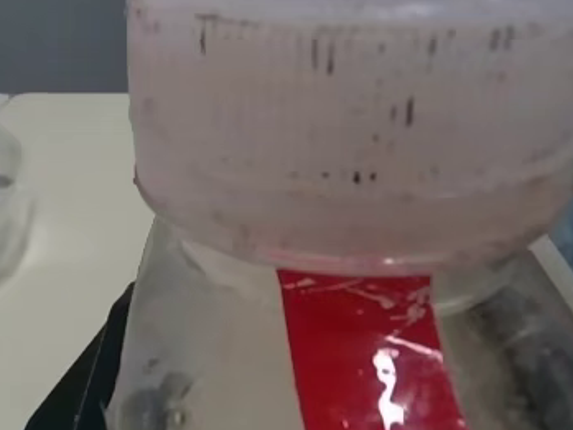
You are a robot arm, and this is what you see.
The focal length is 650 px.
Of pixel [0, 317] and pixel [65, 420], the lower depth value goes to pixel [65, 420].
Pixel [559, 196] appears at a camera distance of 6.2 cm.
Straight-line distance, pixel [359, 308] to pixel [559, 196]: 2.2 cm.
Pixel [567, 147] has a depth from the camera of 6.1 cm.
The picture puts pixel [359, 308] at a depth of 5.9 cm.
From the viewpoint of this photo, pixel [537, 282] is 6.8 cm away.
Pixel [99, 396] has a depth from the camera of 6.5 cm.
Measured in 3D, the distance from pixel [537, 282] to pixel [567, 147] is 1.5 cm.
